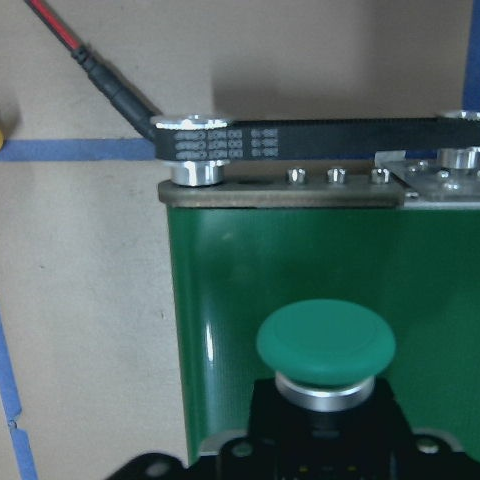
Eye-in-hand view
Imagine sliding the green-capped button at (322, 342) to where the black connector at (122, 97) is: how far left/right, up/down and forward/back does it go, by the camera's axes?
82 mm left, 93 mm up and 63 mm forward
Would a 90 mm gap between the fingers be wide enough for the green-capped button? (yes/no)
yes
